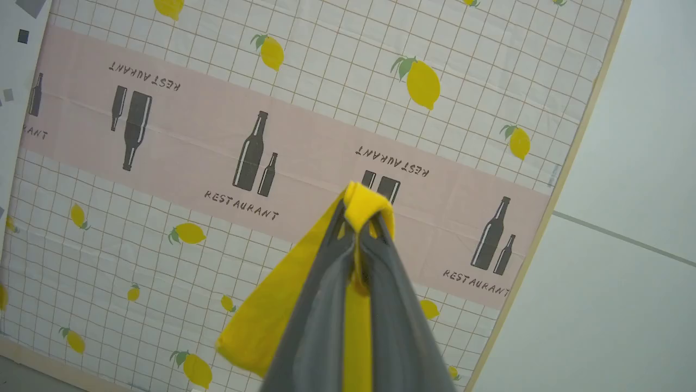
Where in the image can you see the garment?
(272, 322)

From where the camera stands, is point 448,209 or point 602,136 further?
point 602,136

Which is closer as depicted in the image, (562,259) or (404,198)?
(404,198)

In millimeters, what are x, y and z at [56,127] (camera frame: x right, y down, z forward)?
(-662, -133, 572)

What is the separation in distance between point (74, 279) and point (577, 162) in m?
1.395

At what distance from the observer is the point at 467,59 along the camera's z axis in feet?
1.864

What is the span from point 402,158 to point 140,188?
0.599 metres

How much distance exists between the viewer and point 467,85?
575 mm

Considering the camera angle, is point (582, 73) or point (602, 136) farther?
point (602, 136)

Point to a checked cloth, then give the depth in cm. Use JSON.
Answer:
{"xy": [316, 135], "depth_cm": 58.3}

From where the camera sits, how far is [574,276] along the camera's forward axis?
0.811m

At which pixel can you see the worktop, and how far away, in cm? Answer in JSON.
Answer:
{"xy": [136, 261], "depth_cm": 61.4}

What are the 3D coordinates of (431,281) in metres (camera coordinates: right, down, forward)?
(0.201, 0.225, 0.624)

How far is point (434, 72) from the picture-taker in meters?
0.571

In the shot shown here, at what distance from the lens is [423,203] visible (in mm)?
604

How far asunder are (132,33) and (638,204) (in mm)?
1455

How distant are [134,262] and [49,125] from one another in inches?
14.49

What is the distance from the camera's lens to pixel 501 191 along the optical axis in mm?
603

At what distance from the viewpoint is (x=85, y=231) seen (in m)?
0.604

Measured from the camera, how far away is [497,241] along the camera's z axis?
0.615 m
